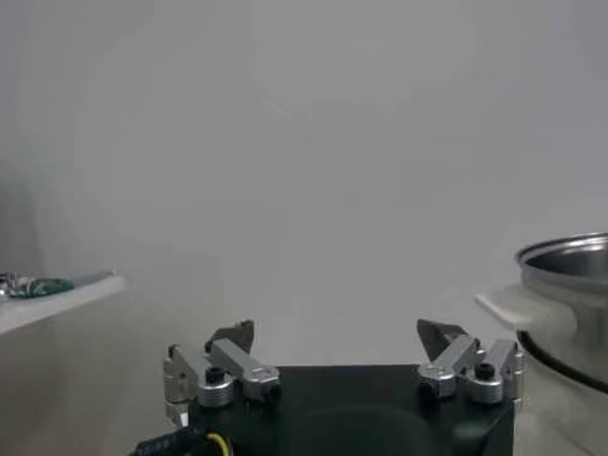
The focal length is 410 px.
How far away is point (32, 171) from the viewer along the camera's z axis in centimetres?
74.2

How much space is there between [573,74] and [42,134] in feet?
2.863

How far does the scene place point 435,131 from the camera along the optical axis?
61.6 centimetres

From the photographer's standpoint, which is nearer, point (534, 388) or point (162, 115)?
point (534, 388)

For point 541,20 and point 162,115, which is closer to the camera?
point 541,20

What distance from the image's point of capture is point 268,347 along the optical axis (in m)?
0.695

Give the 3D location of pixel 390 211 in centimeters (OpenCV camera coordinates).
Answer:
(13.7, -2.6, 63.9)

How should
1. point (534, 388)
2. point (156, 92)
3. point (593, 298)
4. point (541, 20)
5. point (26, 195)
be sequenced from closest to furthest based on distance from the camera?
point (593, 298) < point (534, 388) < point (541, 20) < point (156, 92) < point (26, 195)

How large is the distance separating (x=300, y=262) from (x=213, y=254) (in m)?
0.150

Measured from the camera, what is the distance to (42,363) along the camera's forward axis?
770 millimetres

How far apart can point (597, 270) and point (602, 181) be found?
0.228m

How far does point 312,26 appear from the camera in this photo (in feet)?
2.079

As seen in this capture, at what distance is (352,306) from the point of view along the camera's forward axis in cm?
66.4

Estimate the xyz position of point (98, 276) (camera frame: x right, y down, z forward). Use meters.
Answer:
(-0.306, 0.073, 0.612)

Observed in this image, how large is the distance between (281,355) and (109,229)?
37.3 centimetres

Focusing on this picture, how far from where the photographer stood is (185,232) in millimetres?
701

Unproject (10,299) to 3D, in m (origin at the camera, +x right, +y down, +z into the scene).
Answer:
(-0.356, 0.087, 0.499)

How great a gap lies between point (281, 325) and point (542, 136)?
0.502 metres

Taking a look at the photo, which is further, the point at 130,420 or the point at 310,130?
the point at 130,420

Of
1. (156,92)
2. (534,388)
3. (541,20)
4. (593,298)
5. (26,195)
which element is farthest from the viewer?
(26,195)

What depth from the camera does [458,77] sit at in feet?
1.980

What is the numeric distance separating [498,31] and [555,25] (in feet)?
0.258

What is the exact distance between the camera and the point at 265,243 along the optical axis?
0.678 metres
